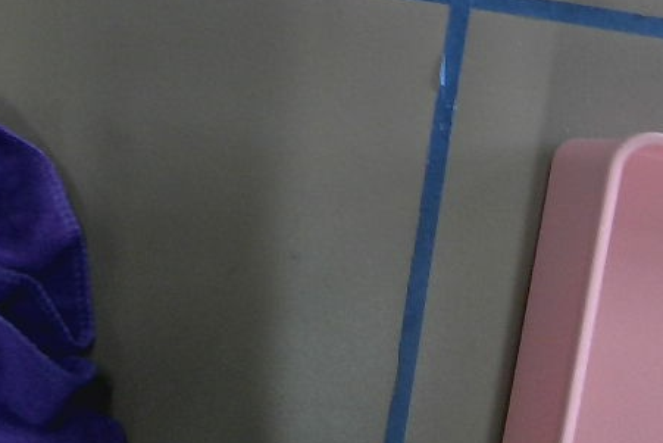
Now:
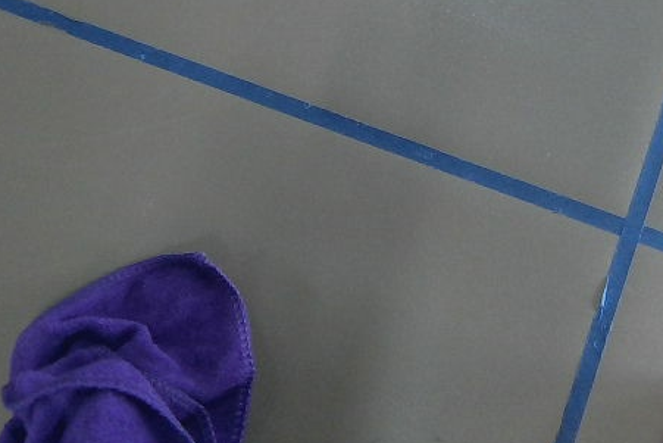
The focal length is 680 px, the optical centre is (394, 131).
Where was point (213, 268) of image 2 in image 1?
[2, 131]
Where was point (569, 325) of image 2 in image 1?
[410, 113]
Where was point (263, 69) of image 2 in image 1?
out of view
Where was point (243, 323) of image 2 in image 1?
[53, 182]
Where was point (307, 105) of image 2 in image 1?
out of view
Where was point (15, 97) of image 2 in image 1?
out of view
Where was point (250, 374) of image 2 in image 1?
[74, 233]
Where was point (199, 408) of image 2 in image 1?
[25, 278]
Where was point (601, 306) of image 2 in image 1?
[442, 85]
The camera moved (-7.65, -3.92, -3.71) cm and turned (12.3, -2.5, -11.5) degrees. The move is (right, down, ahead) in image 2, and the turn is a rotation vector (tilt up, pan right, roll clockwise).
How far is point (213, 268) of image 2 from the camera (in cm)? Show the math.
Match in image 1: (2, 131)
Lens distortion: small
Corrected for the turn = (2, 131) rotated by (-12.3, 2.5, 11.5) degrees = (30, 201)
Parallax in x = 30 - 213 = -183 px
Pixels from centre = 30 - 394 = -364 px
Depth = (focal length × move right - pixels from centre × move ahead) / parallax = (680 × (-7.65) - (-364) × (-3.71)) / (-183) = (-5202 - 1350.44) / (-183) = -6552.44 / (-183) = 35.8 cm
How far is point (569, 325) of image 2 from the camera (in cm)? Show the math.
Match in image 1: (410, 113)
Lens distortion: small
Corrected for the turn = (410, 113) rotated by (-12.3, 2.5, 11.5) degrees = (429, 266)
Parallax in x = 429 - 569 = -140 px
Pixels from centre = 429 - 394 = 35 px
Depth = (focal length × move right - pixels from centre × move ahead) / parallax = (680 × (-7.65) - 35 × (-3.71)) / (-140) = (-5202 - (-129.85)) / (-140) = -5072.15 / (-140) = 36.2 cm
